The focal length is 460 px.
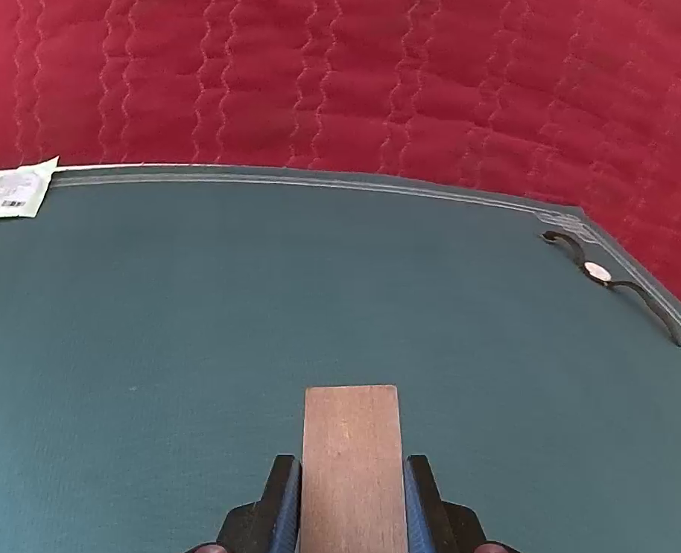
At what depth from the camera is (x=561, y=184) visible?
0.552m

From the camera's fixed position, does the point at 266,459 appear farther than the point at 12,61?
No

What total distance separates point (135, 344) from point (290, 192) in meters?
0.229

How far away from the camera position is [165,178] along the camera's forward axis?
1.315 feet

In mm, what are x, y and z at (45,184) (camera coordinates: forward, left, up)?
(351, 266, 94)

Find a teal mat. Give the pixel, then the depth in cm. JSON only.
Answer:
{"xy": [93, 385], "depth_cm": 19.5}

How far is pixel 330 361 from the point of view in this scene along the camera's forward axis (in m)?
0.240

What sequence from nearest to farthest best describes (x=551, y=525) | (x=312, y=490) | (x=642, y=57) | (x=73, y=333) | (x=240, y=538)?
(x=240, y=538)
(x=312, y=490)
(x=551, y=525)
(x=73, y=333)
(x=642, y=57)

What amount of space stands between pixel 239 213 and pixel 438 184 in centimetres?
24.6

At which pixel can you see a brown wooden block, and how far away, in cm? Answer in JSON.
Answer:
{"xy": [352, 489], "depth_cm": 10.9}

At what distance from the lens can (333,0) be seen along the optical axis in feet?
1.305

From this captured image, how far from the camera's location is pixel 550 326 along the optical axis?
0.311 m

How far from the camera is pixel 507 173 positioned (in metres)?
0.532

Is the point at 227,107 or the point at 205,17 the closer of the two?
the point at 205,17

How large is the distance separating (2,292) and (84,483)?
0.520 feet

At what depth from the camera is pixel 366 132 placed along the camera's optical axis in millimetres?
476

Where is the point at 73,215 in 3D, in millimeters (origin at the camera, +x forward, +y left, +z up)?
(324, 213, 56)

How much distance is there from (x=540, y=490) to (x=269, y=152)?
1.308 ft

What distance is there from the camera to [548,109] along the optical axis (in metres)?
0.495
